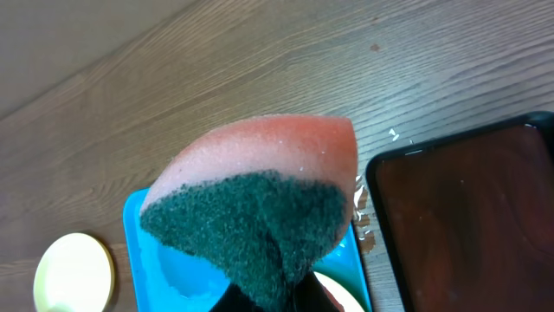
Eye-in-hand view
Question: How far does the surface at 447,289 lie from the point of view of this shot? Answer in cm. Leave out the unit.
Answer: 32.0

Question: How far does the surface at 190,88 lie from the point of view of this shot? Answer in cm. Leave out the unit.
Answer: 48.1

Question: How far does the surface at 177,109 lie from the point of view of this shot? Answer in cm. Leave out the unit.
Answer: 49.4

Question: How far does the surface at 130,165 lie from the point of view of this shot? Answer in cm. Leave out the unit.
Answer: 54.1

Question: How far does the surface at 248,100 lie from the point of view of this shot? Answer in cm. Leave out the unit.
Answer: 43.5

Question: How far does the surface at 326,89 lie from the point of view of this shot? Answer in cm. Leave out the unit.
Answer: 38.3

